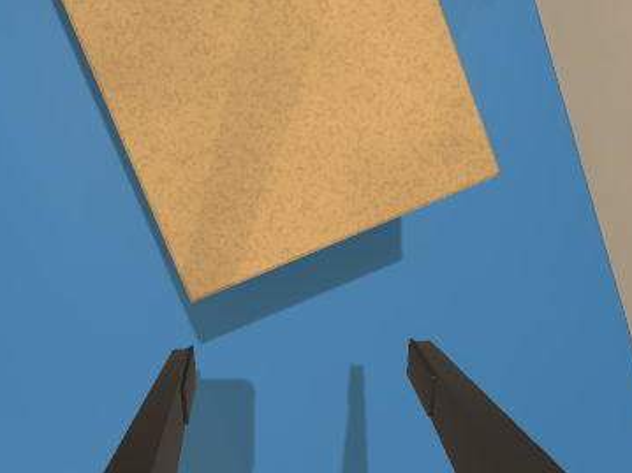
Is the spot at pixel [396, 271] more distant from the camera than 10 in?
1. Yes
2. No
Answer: 2
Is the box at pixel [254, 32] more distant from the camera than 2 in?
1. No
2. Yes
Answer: 2
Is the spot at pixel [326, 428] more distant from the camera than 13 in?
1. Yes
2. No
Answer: 2
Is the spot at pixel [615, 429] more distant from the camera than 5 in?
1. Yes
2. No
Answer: 1
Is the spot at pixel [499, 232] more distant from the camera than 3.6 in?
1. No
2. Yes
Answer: 2
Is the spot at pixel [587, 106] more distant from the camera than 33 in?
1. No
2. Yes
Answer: 1
